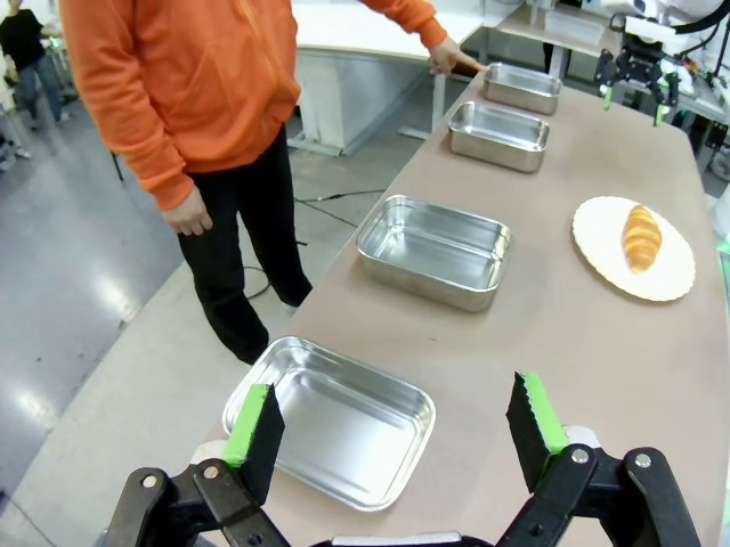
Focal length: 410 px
Give me the depth of pixel [324, 19]. -> 56.5 inches
Is pixel [569, 438] nearer to the point the photo was taken from than pixel [40, 399]? (Y/N) -> Y
Assess if pixel [659, 146] is at a larger distance from the camera than pixel [273, 347]. (Y/N) -> Y
From the camera, how far is pixel [494, 169]? -> 27.5 inches
Depth reading at pixel [159, 294]? -> 65.1 inches
